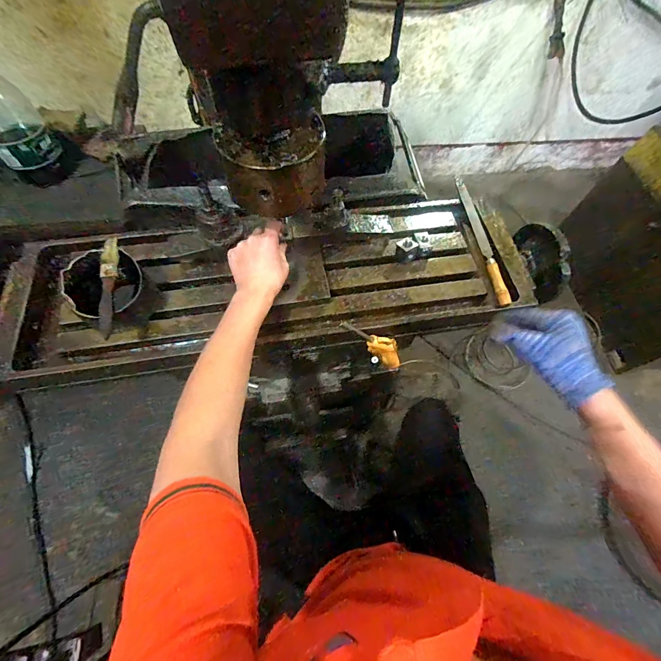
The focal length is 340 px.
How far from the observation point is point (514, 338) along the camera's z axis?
380 millimetres

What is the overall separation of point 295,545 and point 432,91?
1844mm

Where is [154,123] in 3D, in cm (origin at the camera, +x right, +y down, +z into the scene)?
(-80.2, -94.1, 155.1)

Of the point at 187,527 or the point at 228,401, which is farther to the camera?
the point at 228,401

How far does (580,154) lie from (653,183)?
2.807 ft

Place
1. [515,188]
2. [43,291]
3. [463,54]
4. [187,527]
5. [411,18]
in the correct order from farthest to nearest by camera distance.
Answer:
1. [515,188]
2. [463,54]
3. [411,18]
4. [43,291]
5. [187,527]

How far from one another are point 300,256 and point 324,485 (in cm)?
41.7

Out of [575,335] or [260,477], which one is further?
[260,477]

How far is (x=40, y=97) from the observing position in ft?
4.439

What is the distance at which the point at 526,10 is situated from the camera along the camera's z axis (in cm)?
130.2

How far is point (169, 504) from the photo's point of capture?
0.768ft

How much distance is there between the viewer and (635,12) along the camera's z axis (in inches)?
54.13

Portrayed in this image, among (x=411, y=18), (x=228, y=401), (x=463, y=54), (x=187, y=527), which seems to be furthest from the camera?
(x=463, y=54)

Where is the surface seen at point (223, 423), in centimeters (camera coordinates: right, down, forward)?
(-9.9, 8.7, 31.7)

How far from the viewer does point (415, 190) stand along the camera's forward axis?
2.056 feet

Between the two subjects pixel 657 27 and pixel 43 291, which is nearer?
pixel 43 291

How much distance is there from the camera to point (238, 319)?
397mm

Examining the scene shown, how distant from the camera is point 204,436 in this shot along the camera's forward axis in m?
0.299

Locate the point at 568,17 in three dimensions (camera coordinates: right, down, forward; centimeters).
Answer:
(89.3, -117.5, 128.0)

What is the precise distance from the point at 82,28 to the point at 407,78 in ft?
4.158

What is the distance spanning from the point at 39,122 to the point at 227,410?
4.573ft

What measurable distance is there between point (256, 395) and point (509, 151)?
2037 mm

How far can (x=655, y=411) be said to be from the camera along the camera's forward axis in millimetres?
1690
